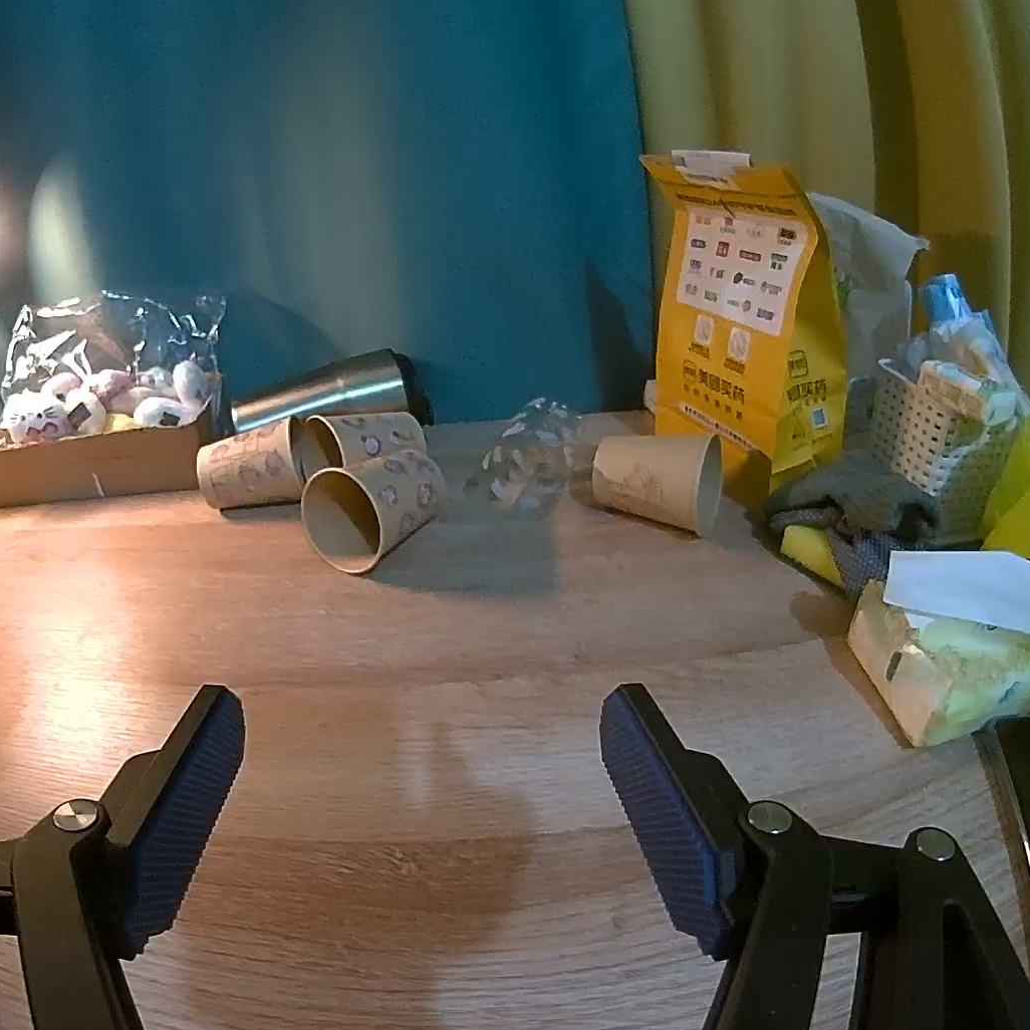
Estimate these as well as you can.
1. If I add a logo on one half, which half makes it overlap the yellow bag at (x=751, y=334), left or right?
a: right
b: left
a
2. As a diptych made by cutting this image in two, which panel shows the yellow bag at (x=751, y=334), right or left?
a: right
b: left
a
